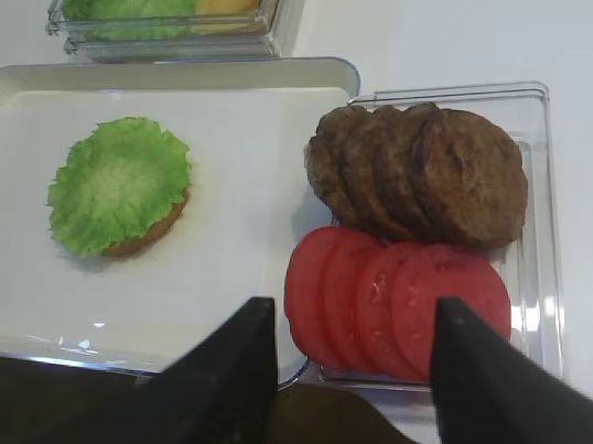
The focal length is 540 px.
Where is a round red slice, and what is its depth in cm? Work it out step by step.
Position in the image: (373, 292)
Edges: (388, 373), (389, 247)
Apparent size = √((389 − 388)² + (373 − 247)²) = 126 px
Actual size ≈ 7.4 cm
Distance = focal length × actual size / apparent size = 540 × 7.4 / 126 = 31.7 cm
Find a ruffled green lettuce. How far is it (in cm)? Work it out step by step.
Position in the image: (124, 177)
Edges: (56, 240), (171, 133)
Apparent size = √((171 − 56)² + (240 − 133)²) = 157 px
Actual size ≈ 11.6 cm
Distance = focal length × actual size / apparent size = 540 × 11.6 / 157 = 39.9 cm
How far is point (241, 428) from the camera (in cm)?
9.2
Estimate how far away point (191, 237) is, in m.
0.409
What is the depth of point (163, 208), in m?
0.395
